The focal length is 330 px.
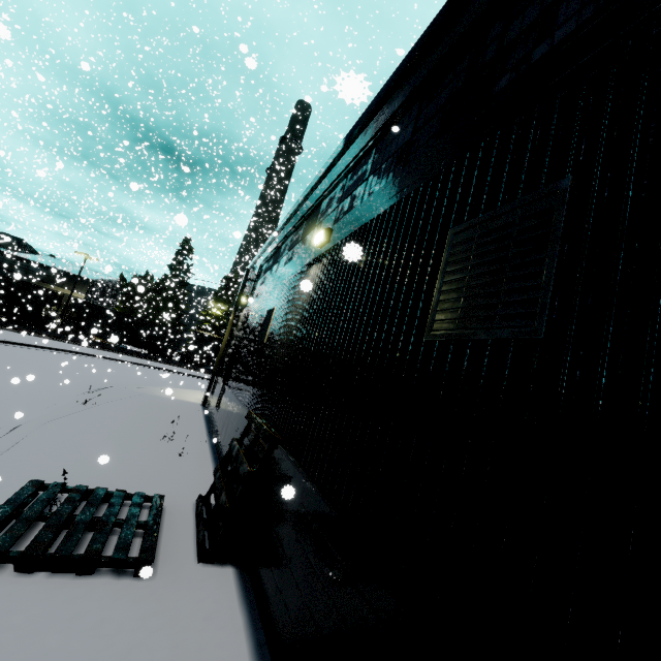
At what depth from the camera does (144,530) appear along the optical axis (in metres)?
4.83

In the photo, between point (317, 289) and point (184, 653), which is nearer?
point (184, 653)

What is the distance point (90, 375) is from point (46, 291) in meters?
23.0

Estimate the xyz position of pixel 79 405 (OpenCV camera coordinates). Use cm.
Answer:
(-813, 242, 1068)

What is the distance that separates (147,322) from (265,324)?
127ft

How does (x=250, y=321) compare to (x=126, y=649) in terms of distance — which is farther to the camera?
(x=250, y=321)

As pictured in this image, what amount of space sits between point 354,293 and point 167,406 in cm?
1321

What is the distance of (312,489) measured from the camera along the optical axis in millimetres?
3717

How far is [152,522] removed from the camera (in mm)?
4883

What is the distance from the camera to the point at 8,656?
8.90 ft

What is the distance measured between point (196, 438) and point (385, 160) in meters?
9.86

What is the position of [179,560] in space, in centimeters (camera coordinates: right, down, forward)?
(-207, 314, 451)

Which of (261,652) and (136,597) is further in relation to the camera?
(136,597)

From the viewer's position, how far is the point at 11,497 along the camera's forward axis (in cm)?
453

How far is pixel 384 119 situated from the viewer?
18.1 ft

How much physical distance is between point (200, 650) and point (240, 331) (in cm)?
1143

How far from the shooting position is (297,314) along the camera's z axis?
6.57 meters

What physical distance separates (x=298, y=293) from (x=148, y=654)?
5.56 m

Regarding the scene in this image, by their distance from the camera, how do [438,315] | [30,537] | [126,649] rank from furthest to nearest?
[30,537]
[126,649]
[438,315]

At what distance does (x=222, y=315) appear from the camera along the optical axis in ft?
171

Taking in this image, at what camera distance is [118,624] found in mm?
3287

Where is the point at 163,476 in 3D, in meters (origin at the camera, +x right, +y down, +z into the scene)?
(-3.59, 3.15, 7.12)

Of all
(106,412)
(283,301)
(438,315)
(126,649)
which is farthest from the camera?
(106,412)
